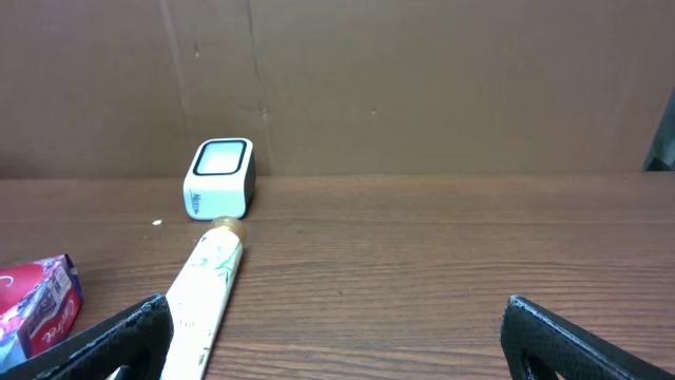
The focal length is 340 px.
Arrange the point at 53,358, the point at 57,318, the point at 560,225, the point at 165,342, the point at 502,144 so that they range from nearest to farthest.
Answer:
the point at 53,358 → the point at 165,342 → the point at 57,318 → the point at 560,225 → the point at 502,144

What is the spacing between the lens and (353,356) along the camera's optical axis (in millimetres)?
293

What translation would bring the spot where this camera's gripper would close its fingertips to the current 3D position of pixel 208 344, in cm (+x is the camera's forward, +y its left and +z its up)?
(19.6, 10.8, -9.9)

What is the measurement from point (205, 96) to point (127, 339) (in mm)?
596

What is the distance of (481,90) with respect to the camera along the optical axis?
561mm

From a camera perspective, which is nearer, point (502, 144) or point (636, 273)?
point (636, 273)

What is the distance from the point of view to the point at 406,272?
38.7cm

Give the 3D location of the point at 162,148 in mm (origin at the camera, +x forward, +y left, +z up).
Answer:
(660, 332, 77)

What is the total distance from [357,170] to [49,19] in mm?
585

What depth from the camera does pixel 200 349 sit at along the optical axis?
0.284 meters

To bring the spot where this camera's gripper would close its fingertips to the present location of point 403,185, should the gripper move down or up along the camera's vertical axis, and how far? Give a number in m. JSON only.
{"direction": "up", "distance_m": 0.040}

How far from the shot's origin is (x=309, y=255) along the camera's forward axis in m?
0.424

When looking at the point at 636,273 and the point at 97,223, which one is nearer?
the point at 636,273

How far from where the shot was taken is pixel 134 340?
0.078 meters

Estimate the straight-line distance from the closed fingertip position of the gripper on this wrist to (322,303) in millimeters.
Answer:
269

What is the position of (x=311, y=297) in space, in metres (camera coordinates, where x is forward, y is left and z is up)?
(0.361, 0.024, -0.115)

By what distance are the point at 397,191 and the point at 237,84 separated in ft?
1.082

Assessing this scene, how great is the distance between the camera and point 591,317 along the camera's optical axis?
0.317m

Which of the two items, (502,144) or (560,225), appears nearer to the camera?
(560,225)

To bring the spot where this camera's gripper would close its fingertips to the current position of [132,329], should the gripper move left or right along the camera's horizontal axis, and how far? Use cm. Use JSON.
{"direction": "left", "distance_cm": 4.6}

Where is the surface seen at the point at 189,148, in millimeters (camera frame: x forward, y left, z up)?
(655, 278, 77)

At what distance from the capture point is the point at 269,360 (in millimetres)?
293

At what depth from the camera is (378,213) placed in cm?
51.1

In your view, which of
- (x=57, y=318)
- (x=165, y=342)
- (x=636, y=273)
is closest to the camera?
(x=165, y=342)

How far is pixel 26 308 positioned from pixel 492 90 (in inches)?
25.13

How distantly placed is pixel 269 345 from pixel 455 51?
494 millimetres

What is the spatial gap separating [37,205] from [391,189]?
61.8 centimetres
